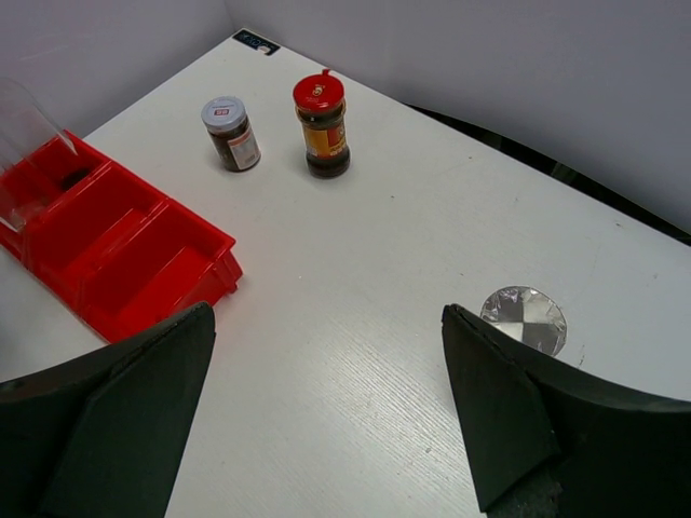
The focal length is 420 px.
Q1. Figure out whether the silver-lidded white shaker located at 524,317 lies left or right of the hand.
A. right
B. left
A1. A

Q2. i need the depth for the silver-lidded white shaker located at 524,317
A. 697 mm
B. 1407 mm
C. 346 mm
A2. C

